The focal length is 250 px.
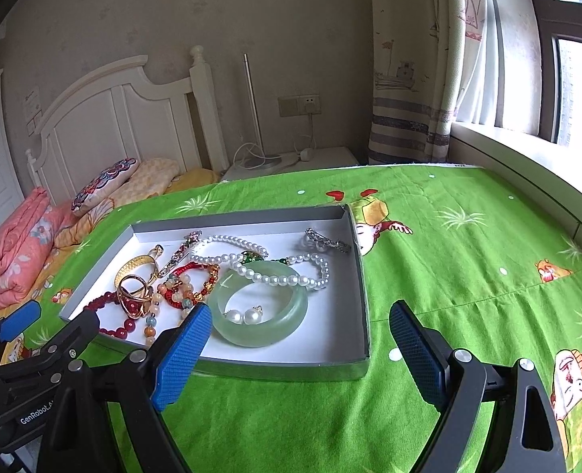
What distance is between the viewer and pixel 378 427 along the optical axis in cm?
10.4

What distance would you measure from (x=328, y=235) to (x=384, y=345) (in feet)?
0.441

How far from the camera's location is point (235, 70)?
0.839m

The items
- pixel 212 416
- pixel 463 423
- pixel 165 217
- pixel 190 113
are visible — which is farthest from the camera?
pixel 190 113

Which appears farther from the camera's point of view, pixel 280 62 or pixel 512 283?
pixel 280 62

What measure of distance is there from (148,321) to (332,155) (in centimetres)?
89.5

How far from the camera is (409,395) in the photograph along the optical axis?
0.116m

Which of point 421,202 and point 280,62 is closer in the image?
point 421,202

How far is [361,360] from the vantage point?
11.4 centimetres

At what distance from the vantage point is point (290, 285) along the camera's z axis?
18.4 centimetres

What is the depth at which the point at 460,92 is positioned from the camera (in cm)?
39.0

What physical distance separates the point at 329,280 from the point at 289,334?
0.203 feet

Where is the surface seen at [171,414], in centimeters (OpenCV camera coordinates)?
(-8.4, 12.1, 12.2)

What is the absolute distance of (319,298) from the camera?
19.2cm

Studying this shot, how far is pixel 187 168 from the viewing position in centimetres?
105.2

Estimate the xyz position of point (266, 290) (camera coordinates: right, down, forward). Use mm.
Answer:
(-21, 46, 206)

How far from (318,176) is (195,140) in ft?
2.702

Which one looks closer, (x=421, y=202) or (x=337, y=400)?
(x=337, y=400)

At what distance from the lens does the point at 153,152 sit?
3.264 feet

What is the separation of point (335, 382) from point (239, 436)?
70 mm

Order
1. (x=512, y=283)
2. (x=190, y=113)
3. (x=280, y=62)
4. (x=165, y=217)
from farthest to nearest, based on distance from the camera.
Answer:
(x=190, y=113) > (x=280, y=62) > (x=165, y=217) > (x=512, y=283)

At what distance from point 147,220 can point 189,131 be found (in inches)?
29.95

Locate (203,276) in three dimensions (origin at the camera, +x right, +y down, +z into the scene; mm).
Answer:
(-87, 39, 232)
